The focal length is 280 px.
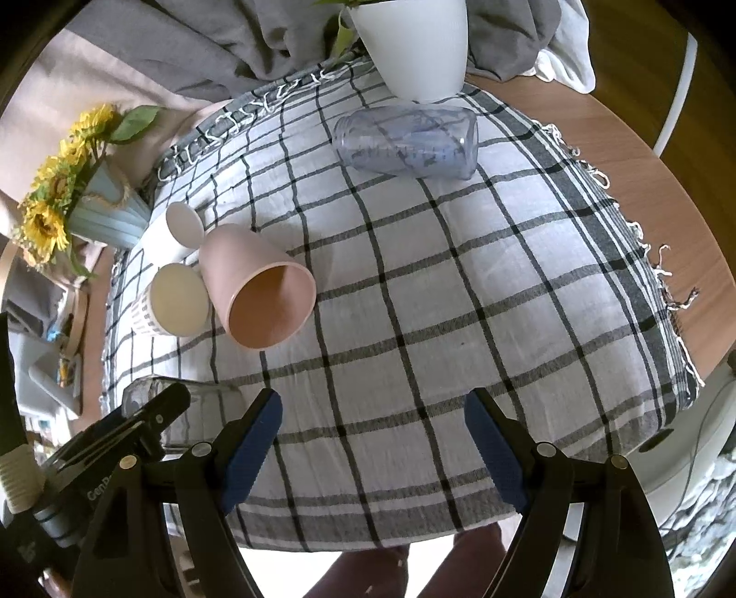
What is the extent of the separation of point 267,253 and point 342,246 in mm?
77

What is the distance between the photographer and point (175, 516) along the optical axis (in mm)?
197

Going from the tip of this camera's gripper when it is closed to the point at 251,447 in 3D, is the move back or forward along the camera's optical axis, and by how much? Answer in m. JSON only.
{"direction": "back", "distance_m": 0.050}

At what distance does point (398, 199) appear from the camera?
0.240 meters

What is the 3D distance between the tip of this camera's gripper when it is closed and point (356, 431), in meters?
0.073

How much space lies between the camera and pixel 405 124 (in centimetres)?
19.3

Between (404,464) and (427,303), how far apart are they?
0.115m

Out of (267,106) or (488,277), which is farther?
(267,106)

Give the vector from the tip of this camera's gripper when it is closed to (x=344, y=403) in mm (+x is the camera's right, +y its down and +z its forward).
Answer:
(-21, 26, 66)

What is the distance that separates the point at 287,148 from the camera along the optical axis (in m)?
0.315

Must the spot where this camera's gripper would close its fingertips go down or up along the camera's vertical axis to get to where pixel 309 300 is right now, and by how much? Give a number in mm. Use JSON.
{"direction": "up", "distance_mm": 49}

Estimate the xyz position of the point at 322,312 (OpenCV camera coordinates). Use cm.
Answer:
(-4.0, -0.3, 22.3)

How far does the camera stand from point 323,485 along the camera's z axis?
0.179m

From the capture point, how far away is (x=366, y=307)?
0.702 ft

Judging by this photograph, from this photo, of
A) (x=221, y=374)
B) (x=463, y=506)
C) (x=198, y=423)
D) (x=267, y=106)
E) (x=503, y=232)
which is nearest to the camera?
(x=463, y=506)

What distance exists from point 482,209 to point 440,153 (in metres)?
0.059

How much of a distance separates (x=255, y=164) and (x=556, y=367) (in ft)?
1.339

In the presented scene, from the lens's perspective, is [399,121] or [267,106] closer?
[399,121]

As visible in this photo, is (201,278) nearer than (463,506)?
No

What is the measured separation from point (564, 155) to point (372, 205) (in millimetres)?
207

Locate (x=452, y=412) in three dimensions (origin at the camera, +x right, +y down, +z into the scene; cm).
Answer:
(5.3, 6.4, 17.4)

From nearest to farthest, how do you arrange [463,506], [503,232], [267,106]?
[463,506]
[503,232]
[267,106]

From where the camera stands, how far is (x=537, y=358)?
16.9 cm

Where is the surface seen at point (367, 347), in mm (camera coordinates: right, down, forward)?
(-4, 23, 204)

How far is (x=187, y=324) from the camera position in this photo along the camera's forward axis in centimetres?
23.3

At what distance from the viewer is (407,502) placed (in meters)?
0.161

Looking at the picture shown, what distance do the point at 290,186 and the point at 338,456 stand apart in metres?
0.273
